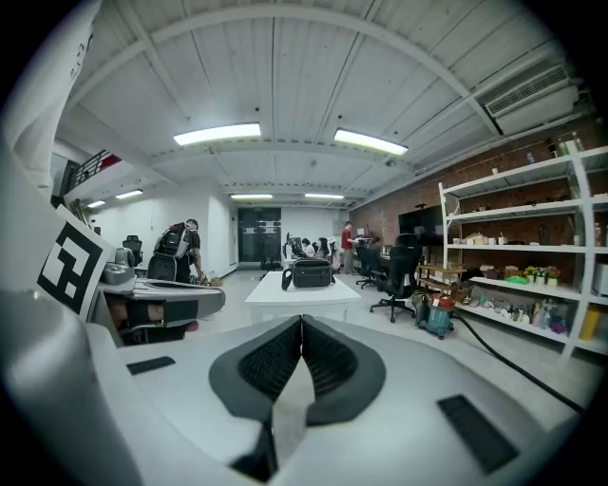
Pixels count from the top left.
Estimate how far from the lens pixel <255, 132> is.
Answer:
1.396 meters
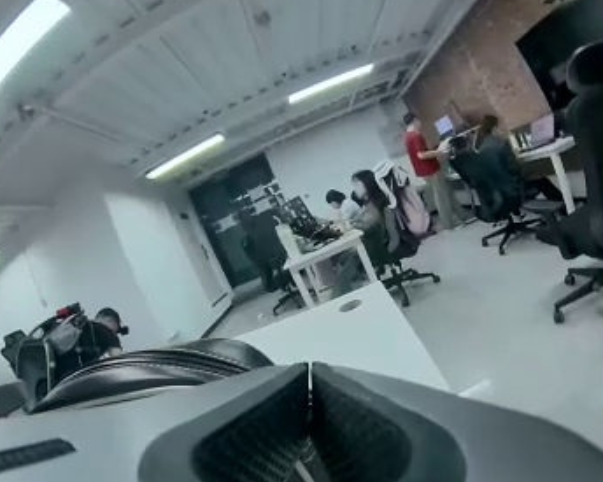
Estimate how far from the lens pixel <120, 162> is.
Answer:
3.196 meters
